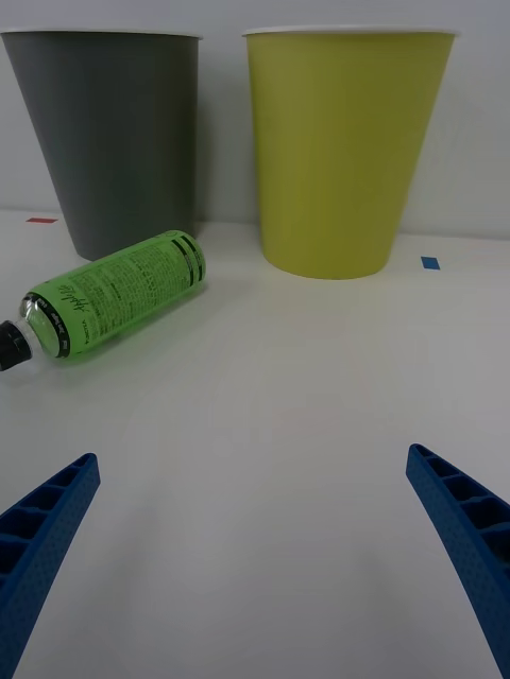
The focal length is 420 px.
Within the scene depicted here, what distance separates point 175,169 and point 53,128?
0.127m

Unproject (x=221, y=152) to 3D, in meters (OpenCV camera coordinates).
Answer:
(-0.044, -0.262, 0.576)

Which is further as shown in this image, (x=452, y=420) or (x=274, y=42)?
(x=274, y=42)

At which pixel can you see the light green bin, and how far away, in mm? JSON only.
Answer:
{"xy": [340, 149], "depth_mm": 386}

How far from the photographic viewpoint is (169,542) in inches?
8.45

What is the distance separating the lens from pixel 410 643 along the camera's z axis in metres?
0.178

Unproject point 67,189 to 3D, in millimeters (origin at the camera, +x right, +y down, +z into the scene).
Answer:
(-206, -167, 457)

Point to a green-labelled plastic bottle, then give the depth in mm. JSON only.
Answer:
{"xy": [112, 293], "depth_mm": 333}

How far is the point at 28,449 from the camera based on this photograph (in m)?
0.264

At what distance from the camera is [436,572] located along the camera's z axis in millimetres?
203

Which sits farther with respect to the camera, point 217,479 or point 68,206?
point 68,206

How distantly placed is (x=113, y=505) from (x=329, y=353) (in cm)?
20.4

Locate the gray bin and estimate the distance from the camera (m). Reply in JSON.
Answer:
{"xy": [112, 134], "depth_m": 0.410}

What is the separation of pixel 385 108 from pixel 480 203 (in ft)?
0.906

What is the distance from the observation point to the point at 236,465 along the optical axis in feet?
0.840

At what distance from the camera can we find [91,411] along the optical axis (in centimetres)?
29.3

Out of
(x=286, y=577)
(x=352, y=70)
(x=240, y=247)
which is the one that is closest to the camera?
(x=286, y=577)

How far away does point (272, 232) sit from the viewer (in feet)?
1.568

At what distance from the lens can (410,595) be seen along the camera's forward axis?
0.635ft

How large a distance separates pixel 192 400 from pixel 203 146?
41.5cm
